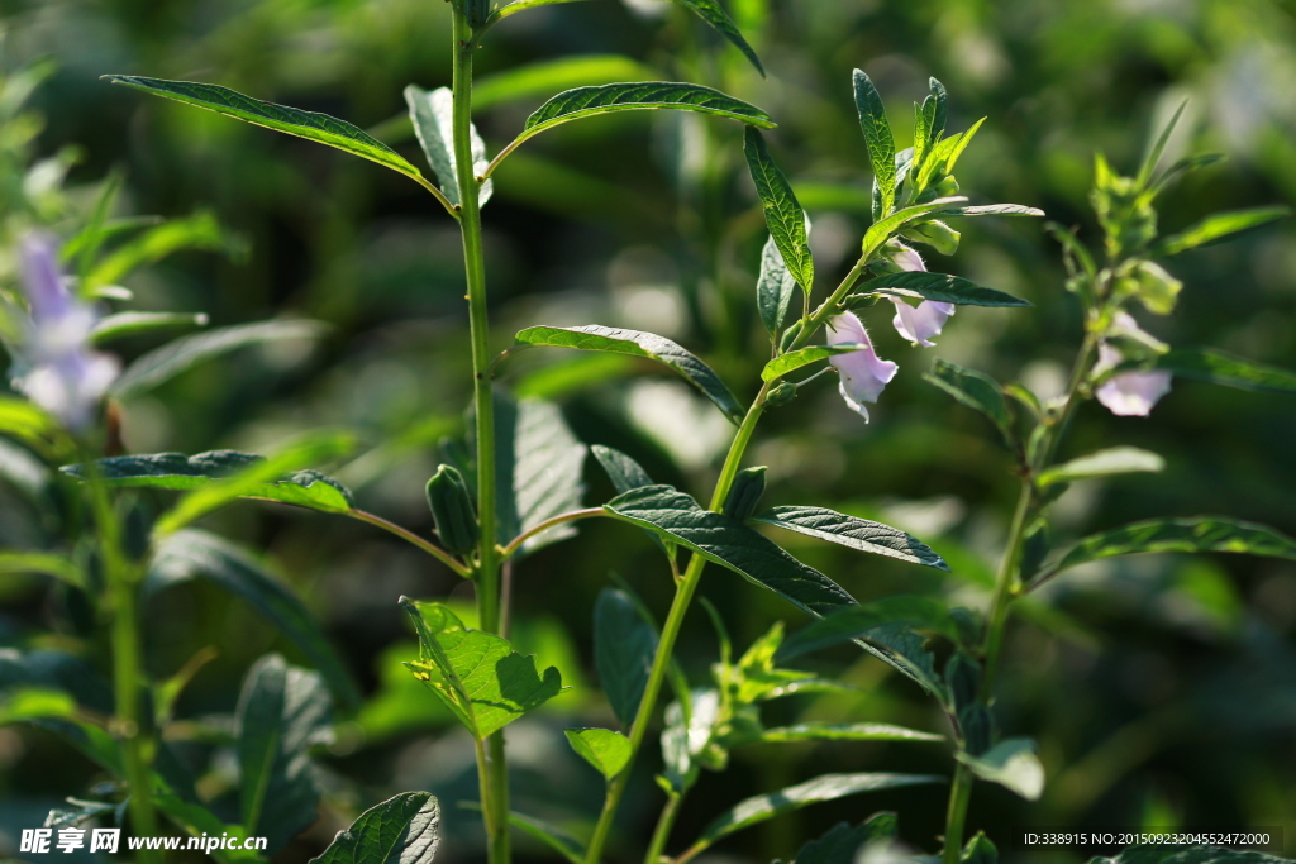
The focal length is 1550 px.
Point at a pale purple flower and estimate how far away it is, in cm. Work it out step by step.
Location: (58, 342)
Opposite edges: (36, 233), (76, 428)
Size in pixels = sqrt((76 - 36)^2 + (428 - 233)^2) = 199 px
Real size ≈ 4.1 cm
Distance = focal length * real size / size in pixels = 1550 * 4.1 / 199 = 31.9 cm
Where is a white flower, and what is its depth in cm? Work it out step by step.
Location: (858, 363)
Opposite edges: (843, 314), (867, 420)
Size in pixels = sqrt((867 - 843)^2 + (420 - 314)^2) = 109 px
Real size ≈ 2.7 cm
Distance = focal length * real size / size in pixels = 1550 * 2.7 / 109 = 38.4 cm
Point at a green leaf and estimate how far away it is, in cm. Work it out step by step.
Location: (275, 119)
Opposite edges: (104, 75), (418, 168)
Size in pixels = sqrt((418 - 104)^2 + (168 - 75)^2) = 327 px
Real size ≈ 7.5 cm
Distance = focal length * real size / size in pixels = 1550 * 7.5 / 327 = 35.6 cm
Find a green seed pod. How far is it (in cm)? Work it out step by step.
Location: (452, 510)
Opposite edges: (441, 467), (465, 553)
Size in pixels = sqrt((465 - 441)^2 + (553 - 467)^2) = 89 px
Real size ≈ 2.2 cm
Distance = focal length * real size / size in pixels = 1550 * 2.2 / 89 = 38.3 cm
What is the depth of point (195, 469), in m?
0.366
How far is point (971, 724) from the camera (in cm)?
39.0
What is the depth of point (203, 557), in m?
0.489
